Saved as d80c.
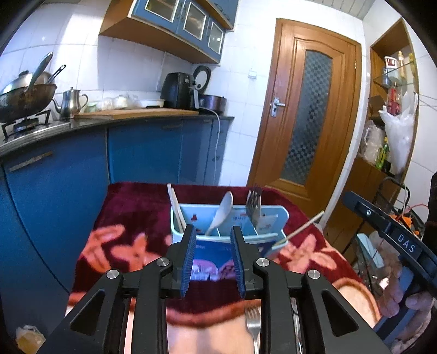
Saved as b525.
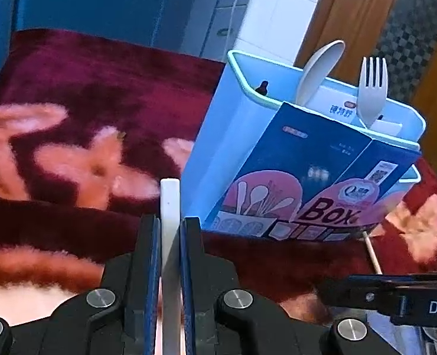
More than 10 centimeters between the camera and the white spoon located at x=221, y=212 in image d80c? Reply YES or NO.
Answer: YES
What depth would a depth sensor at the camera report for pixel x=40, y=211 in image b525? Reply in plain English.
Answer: Looks like 21.6 centimeters.
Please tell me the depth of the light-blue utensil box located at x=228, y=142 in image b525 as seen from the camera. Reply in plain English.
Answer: Roughly 21.7 centimeters.
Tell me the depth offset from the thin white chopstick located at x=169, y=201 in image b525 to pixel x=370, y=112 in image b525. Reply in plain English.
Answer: It's 15.6 centimeters deeper.
